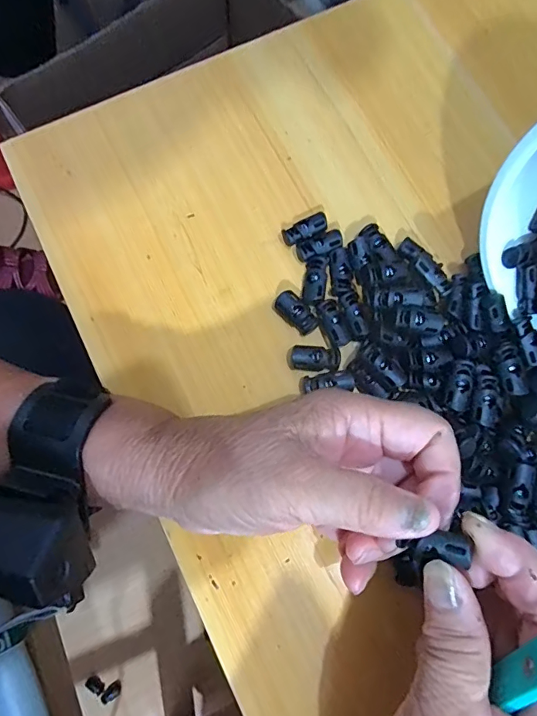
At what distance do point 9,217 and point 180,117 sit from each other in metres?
0.687

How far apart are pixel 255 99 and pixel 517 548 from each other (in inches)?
11.61

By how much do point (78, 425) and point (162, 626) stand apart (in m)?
0.608

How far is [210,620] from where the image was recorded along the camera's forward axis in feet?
0.773

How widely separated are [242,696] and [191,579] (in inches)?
2.33

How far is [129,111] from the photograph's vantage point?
0.305 m

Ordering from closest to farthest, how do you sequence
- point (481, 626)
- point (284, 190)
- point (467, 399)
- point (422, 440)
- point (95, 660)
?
1. point (481, 626)
2. point (422, 440)
3. point (467, 399)
4. point (284, 190)
5. point (95, 660)

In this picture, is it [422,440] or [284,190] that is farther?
[284,190]

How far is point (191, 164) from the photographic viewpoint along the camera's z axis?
11.77 inches

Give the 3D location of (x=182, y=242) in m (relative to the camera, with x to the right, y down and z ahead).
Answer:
(-0.053, -0.071, 0.283)

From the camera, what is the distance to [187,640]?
2.212ft

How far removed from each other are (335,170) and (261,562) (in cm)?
23.8

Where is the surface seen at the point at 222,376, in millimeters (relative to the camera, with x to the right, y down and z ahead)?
(-26, 10, 260)

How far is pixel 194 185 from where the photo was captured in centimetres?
29.5

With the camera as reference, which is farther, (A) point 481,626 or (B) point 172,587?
(B) point 172,587

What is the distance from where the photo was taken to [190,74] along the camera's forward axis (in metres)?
0.313

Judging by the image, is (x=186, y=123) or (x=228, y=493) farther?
(x=186, y=123)

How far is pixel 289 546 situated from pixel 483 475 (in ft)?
0.349

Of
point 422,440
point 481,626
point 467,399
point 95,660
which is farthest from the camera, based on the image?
point 95,660

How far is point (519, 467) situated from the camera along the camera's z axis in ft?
0.769

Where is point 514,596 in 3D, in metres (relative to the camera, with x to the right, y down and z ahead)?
(0.088, 0.085, 0.165)

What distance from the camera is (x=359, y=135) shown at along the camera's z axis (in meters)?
0.305

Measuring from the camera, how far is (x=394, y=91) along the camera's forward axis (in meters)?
0.313
